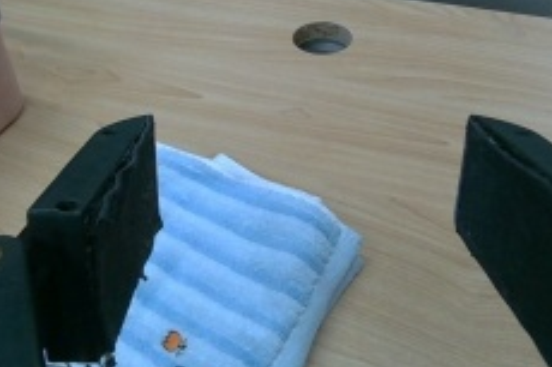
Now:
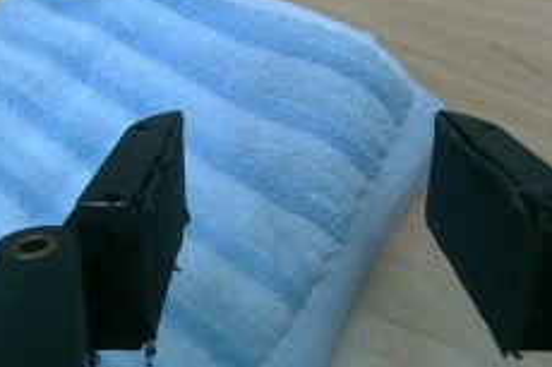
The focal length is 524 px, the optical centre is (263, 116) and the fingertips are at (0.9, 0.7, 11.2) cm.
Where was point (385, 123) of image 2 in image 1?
[325, 245]
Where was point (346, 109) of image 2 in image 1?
[305, 238]
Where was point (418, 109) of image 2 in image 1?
[344, 237]
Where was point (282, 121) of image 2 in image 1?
[272, 246]
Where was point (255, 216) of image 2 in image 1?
[261, 295]
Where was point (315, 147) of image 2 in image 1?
[290, 259]
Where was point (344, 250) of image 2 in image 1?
[307, 310]
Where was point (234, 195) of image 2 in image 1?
[250, 287]
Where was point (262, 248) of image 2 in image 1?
[266, 310]
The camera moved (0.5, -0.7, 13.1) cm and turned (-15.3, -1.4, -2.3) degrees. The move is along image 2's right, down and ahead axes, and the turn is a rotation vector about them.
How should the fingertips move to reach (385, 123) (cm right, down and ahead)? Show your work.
Same point in image 1: (325, 245)
Lens distortion: small
With the camera's turn undone = (325, 245) rotated by (15.3, 1.4, 2.3) degrees = (334, 105)
Disparity in x = 334 − 385 = -51 px
Pixels from centre = 334 − 263 = 71 px
Depth = (focal length × move right − pixels from centre × move ahead) ÷ disparity = (524 × 0.5 − 71 × 13.1) ÷ (-51) = (262 − 930.1) ÷ (-51) = -668.1 ÷ (-51) = 13.1 cm
Right of the camera = (x − centre x) × depth ÷ focal length = (385 − 263) × 13.1 ÷ 524 = 3.1 cm
Down from the camera = (y − centre y) × depth ÷ focal length = (123 − 116) × 13.1 ÷ 524 = 0.2 cm
Offset = (right, down, depth) − fingertips = (3.1, 0.2, 13.1) − (0.9, 0.7, 11.2) = (2.2, -0.5, 1.9) cm
Would the fingertips close on that exact spot? no
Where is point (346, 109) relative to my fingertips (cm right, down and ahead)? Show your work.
Same point in image 1: (305, 238)
Lens distortion: small
With the camera's turn undone = (305, 238) rotated by (15.3, 1.4, 2.3) degrees = (315, 98)
Disparity in x = 315 − 346 = -31 px
Pixels from centre = 315 − 263 = 52 px
Depth = (focal length × move right − pixels from centre × move ahead) ÷ disparity = (524 × 0.5 − 52 × 13.1) ÷ (-31) = (262 − 681.2) ÷ (-31) = -419.2 ÷ (-31) = 13.5 cm
Right of the camera = (x − centre x) × depth ÷ focal length = (346 − 263) × 13.5 ÷ 524 = 2.1 cm
Down from the camera = (y − centre y) × depth ÷ focal length = (109 − 116) × 13.5 ÷ 524 = -0.2 cm
Offset = (right, down, depth) − fingertips = (2.1, -0.2, 13.5) − (0.9, 0.7, 11.2) = (1.2, -0.9, 2.3) cm
Would the fingertips close on that exact spot? no
